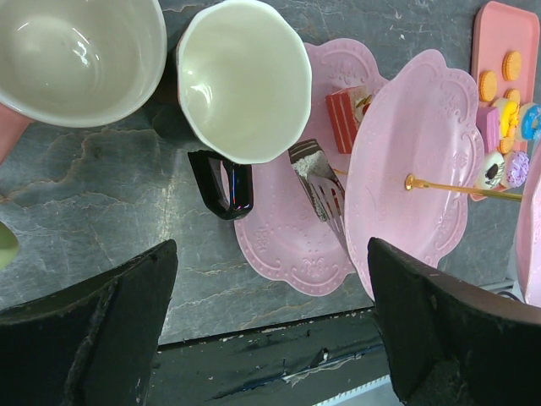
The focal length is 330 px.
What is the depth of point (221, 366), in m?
0.327
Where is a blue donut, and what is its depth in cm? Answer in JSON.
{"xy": [528, 117], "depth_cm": 58.8}
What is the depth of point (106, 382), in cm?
8.6
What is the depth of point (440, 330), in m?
0.082
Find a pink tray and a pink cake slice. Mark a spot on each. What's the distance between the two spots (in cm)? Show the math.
Pink tray: pixel (505, 29), depth: about 54.0 cm
Pink cake slice: pixel (487, 122), depth: about 50.6 cm
Difference across the image: about 17.0 cm
Depth difference = 54.0 - 50.6 = 3.4 cm
Distance = sqrt(difference across the image^2 + depth difference^2) = sqrt(17.0^2 + 3.4^2) = 17.3 cm
